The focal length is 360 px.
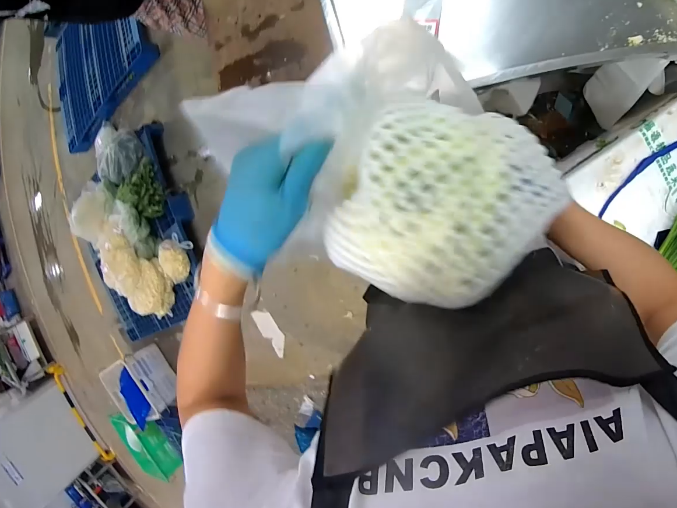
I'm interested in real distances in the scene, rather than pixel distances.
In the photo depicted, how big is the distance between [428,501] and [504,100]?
2.705 feet

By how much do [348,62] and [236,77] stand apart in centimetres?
83.8

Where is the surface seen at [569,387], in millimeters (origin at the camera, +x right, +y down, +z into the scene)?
(148, 93, 190)

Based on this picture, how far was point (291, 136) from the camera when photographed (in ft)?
0.792

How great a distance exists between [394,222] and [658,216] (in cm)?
72.7

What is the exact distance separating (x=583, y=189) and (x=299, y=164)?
25.45 inches

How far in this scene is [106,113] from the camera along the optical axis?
1933mm

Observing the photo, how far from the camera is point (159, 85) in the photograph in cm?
178.9

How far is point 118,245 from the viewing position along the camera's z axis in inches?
64.94

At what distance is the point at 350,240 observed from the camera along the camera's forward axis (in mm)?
276

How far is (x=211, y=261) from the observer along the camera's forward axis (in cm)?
28.8

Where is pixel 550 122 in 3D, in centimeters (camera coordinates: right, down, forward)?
(78.8, -50.1, 112.3)

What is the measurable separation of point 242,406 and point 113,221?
1814 millimetres

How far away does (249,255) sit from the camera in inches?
11.04

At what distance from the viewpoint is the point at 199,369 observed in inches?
12.90

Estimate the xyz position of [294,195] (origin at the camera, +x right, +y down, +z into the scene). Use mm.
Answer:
(-32, -42, 258)

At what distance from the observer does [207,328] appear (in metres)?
0.316
